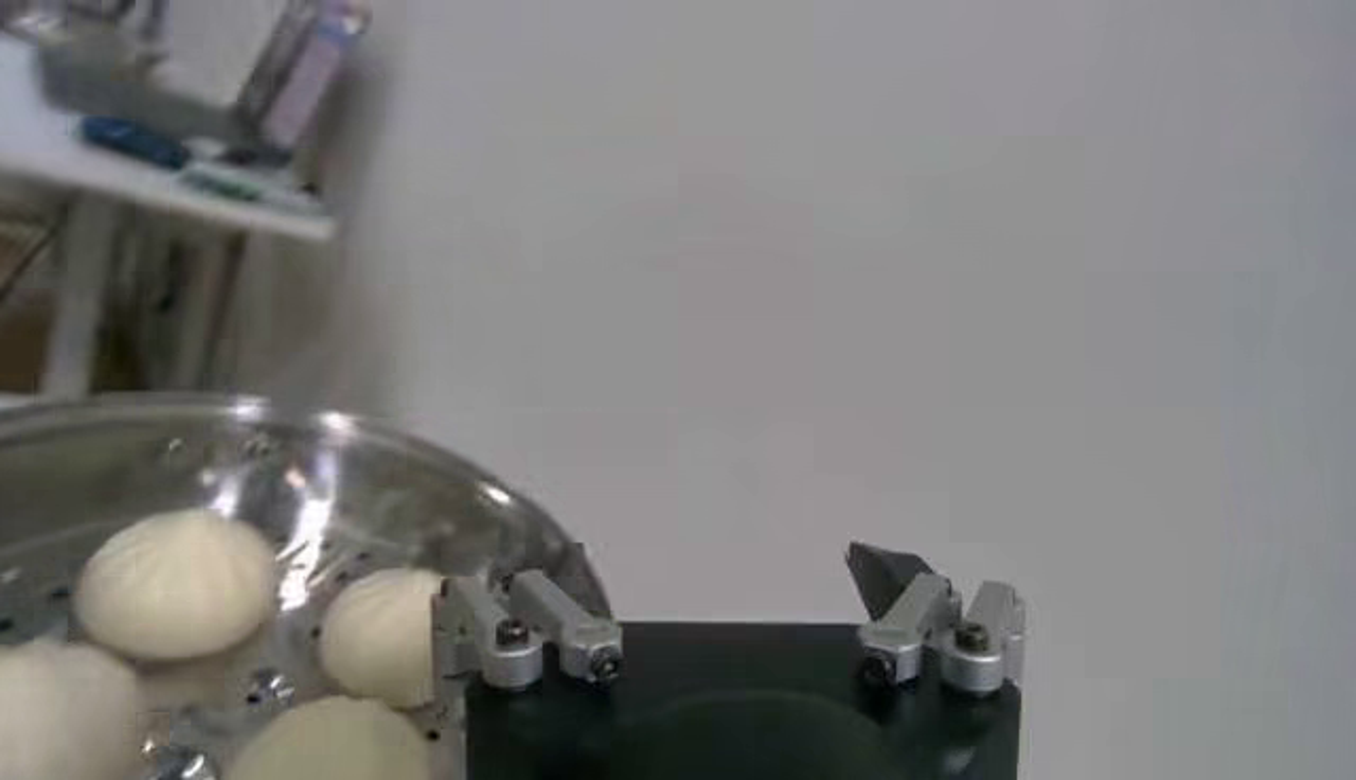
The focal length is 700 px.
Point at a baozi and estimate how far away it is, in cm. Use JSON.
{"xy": [176, 583], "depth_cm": 31.4}
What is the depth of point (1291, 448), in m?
0.309
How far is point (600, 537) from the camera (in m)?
0.639
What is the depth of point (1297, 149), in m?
0.321
